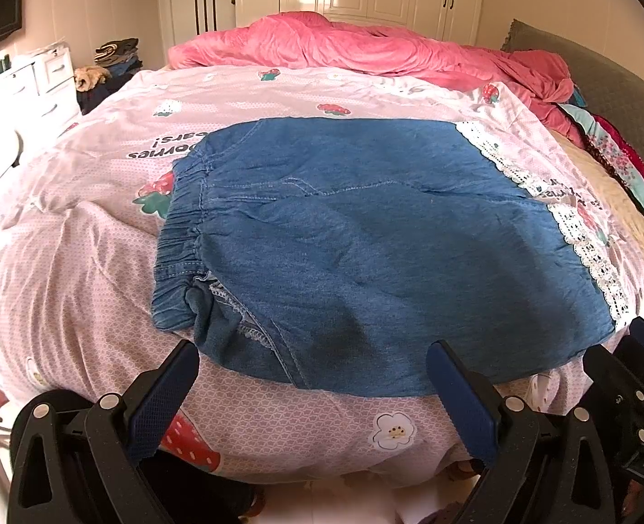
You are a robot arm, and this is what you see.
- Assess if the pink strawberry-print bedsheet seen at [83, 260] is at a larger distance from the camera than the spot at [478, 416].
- yes
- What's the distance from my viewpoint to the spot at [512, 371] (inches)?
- around 6 in
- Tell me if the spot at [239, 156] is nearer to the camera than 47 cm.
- yes
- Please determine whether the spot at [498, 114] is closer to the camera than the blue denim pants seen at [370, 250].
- no
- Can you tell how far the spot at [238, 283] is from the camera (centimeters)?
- around 16 cm
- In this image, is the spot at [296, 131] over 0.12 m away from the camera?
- yes
